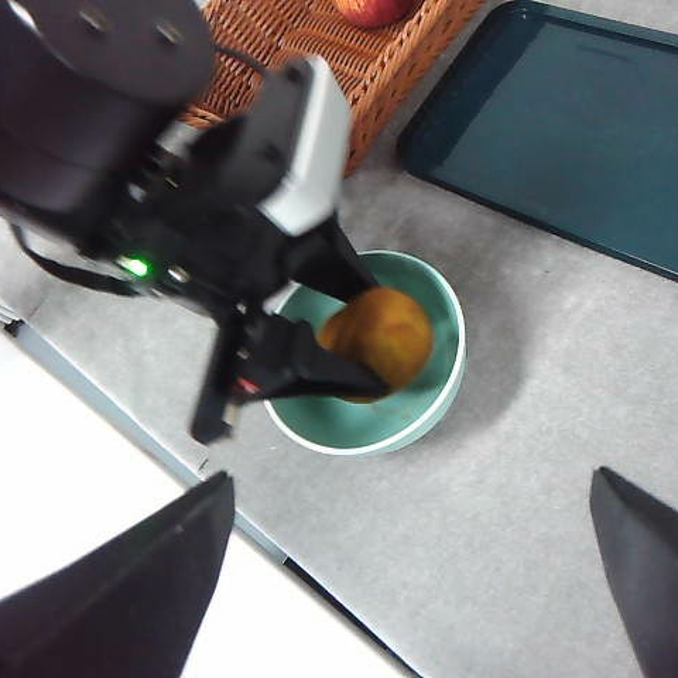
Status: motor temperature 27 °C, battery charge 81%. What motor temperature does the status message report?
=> 27 °C
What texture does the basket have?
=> It has a woven wicker texture.
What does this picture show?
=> A black robotic gripper holds a round orange object over a green bowl on a grey surface, with a wicker basket and a dark tray nearby.
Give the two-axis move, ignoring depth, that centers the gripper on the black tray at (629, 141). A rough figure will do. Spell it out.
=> five inches to the right, two inches up
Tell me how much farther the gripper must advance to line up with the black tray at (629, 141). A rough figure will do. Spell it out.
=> thirteen inches
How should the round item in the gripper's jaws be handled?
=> Gently, without squeezing hard
